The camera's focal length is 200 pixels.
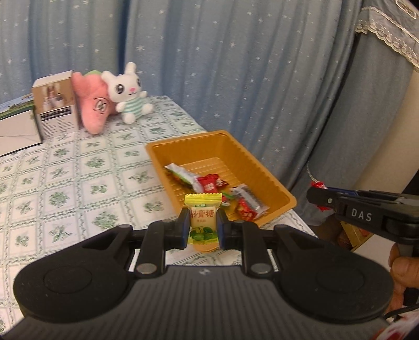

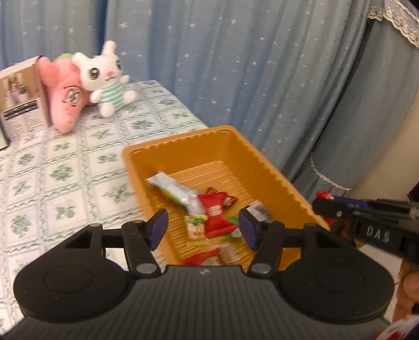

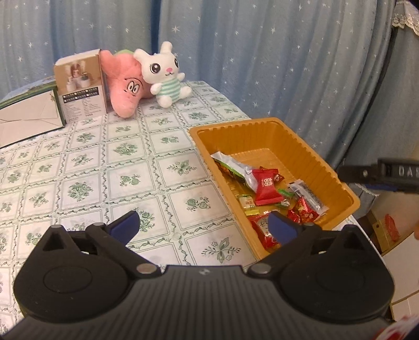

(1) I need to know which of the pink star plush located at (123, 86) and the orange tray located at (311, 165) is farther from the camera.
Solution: pink star plush
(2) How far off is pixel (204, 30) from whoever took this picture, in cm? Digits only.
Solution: 62.1
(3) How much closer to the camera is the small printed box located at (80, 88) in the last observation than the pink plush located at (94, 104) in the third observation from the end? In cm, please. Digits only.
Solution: 9.6
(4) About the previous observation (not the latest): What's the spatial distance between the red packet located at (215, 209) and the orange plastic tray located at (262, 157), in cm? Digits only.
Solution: 12.4
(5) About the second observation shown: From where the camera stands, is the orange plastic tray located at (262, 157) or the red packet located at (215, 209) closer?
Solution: red packet
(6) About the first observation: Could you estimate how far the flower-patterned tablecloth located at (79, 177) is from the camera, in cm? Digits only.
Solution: 38.7
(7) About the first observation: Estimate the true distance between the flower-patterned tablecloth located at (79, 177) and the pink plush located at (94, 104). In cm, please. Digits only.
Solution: 25.7
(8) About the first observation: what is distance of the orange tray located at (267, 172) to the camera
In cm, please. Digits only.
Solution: 39.4
